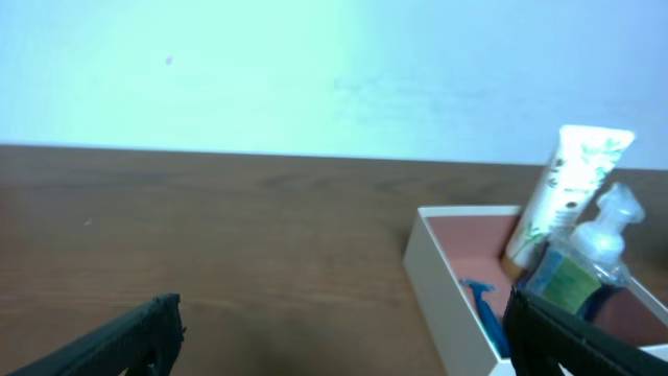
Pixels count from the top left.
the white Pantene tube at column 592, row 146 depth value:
34.2 cm
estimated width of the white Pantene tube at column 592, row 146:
5.8 cm
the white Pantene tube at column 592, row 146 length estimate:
20.4 cm
